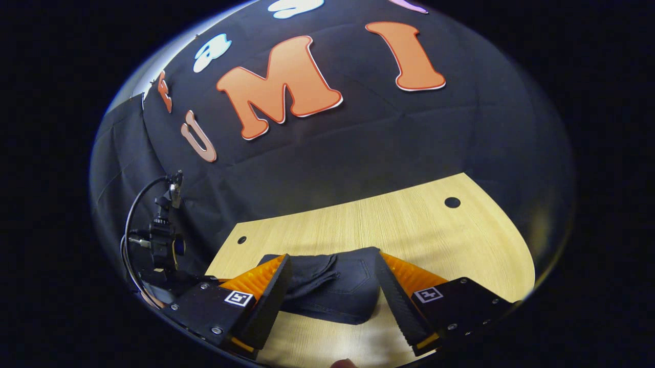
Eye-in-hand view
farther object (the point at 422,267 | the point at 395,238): point at 395,238
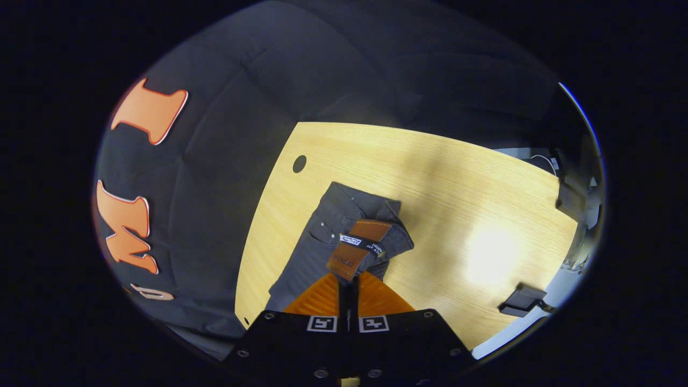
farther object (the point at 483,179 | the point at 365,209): point at 365,209
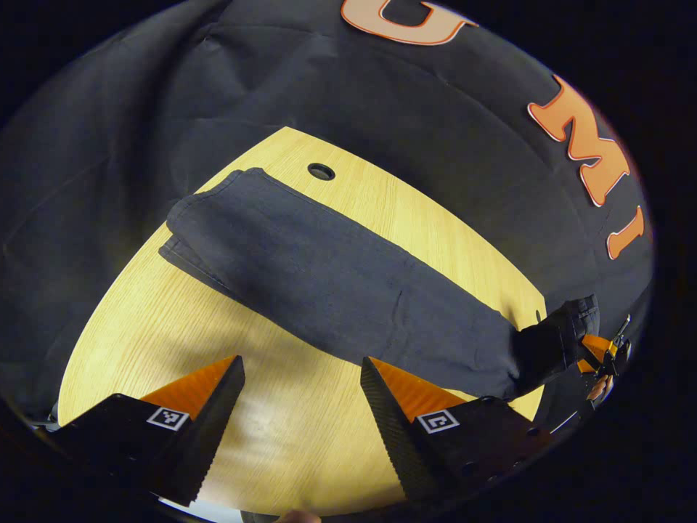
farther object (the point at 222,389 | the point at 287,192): point at 287,192
